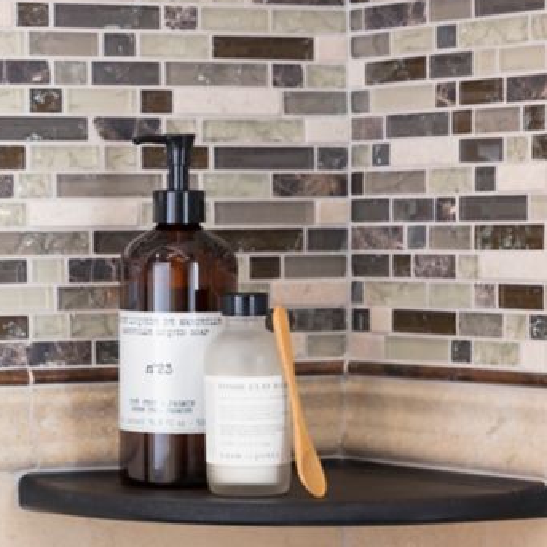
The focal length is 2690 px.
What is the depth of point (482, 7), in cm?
167.9
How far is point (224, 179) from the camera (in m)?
1.746
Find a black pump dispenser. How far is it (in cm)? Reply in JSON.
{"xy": [176, 182], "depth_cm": 165.5}
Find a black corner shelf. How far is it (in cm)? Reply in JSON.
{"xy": [297, 507], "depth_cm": 157.0}
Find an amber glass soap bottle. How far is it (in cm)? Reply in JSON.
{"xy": [168, 329], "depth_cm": 163.0}
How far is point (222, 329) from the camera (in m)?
1.625
